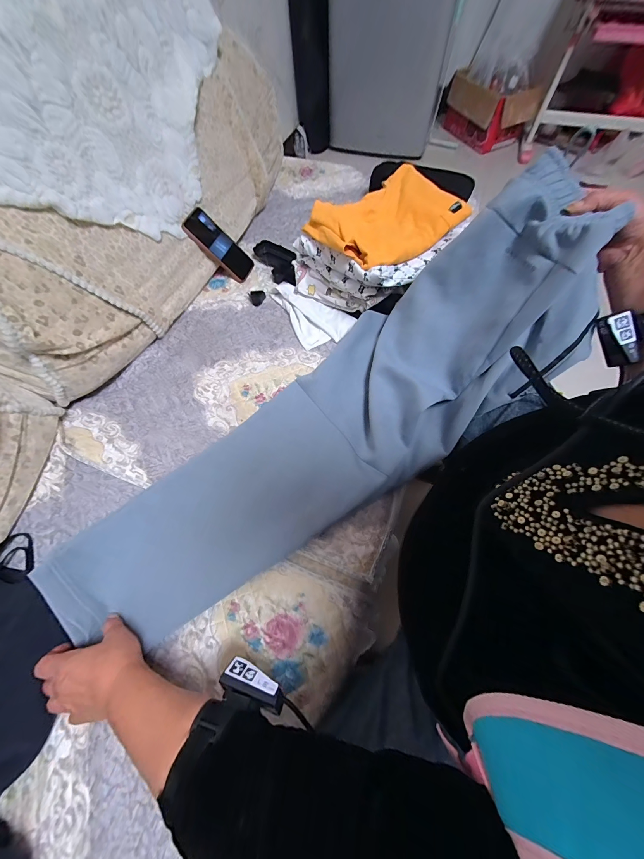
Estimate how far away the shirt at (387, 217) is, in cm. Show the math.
Opposite edges: (303, 232), (471, 209)
Real size parallel to the image plane ≈ 33.1 cm
Size in pixels = √((471 - 303)² + (232 - 209)²) = 170 px
Focal length ≈ 290 px
Distance = focal length · real size / size in pixels = 290 · 33.1 / 170 = 56.5 cm
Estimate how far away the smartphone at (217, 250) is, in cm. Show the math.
Opposite edges: (188, 216), (248, 276)
Real size parallel to the image plane ≈ 19.7 cm
Size in pixels = √((248 - 188)² + (276 - 216)²) = 85 px
Distance = focal length · real size / size in pixels = 290 · 19.7 / 85 = 67.2 cm
